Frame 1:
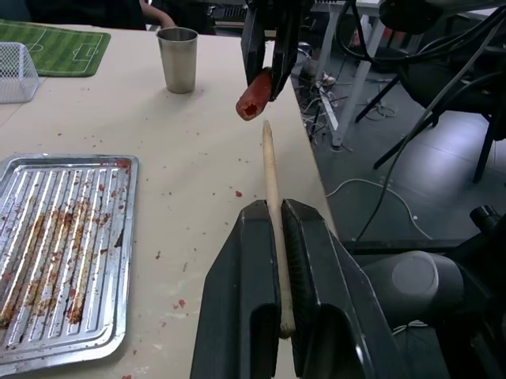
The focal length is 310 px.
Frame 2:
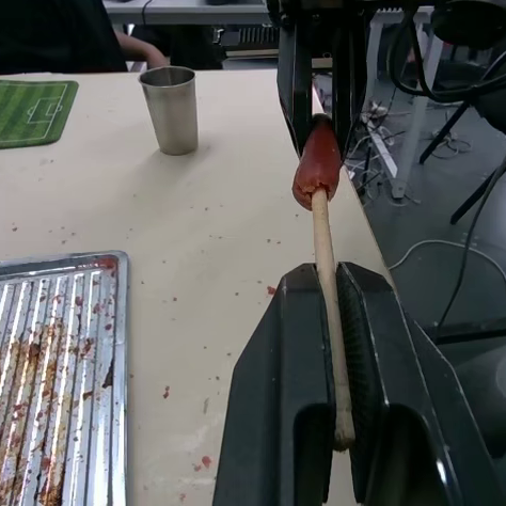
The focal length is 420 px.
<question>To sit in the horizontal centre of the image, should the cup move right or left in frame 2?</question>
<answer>Right.</answer>
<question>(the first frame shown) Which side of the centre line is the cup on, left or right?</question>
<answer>Left.</answer>
